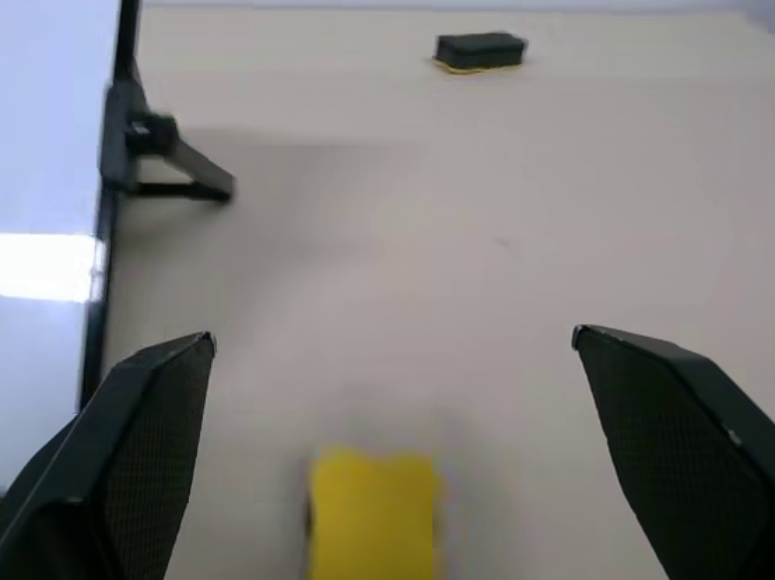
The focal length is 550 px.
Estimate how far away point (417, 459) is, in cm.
14.8
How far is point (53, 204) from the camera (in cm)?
17.3
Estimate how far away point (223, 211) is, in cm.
25.8
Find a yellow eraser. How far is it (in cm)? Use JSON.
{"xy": [374, 535], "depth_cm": 13.7}
